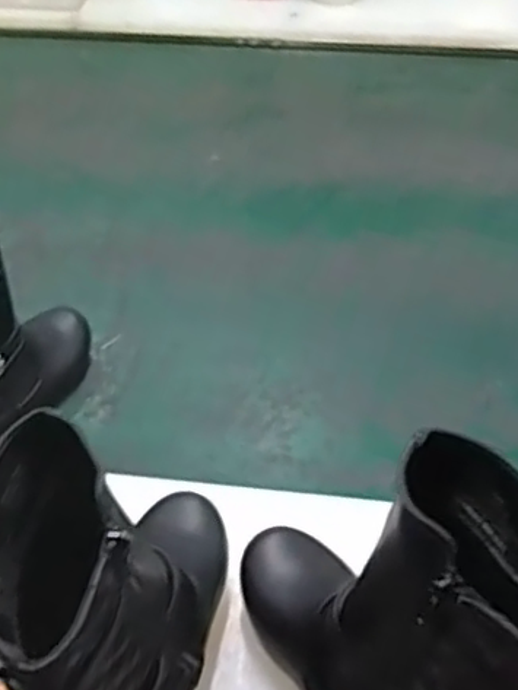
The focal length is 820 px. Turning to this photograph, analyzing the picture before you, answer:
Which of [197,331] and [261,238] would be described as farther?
[261,238]

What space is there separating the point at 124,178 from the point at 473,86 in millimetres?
528

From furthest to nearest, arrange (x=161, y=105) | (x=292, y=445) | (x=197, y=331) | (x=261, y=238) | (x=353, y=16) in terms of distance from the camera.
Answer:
1. (x=353, y=16)
2. (x=161, y=105)
3. (x=261, y=238)
4. (x=197, y=331)
5. (x=292, y=445)

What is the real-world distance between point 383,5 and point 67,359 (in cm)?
87.8

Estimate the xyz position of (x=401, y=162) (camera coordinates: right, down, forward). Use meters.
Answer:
(0.174, -0.222, 0.997)

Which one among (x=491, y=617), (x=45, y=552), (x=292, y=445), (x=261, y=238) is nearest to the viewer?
(x=491, y=617)

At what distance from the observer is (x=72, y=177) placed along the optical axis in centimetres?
94.6

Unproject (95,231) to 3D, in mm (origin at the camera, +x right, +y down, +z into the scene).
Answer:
(-174, -121, 862)

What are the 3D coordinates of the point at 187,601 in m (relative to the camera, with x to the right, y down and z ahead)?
(-0.036, 0.128, 0.419)

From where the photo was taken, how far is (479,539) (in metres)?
0.349

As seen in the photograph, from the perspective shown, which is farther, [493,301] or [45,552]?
[493,301]

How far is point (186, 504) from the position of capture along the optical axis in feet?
1.669

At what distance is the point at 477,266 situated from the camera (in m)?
0.856

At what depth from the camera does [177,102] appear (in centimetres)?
110.2

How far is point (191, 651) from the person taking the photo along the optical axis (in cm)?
42.7

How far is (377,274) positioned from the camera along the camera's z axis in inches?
32.66

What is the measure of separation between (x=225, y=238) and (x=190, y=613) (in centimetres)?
50.8

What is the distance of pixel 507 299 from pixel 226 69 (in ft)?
1.901

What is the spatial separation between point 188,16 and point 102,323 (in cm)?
70.0

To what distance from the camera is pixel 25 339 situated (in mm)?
643

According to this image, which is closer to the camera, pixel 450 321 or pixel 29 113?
pixel 450 321

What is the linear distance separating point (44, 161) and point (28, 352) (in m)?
0.417

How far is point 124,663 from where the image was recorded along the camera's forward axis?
339 millimetres
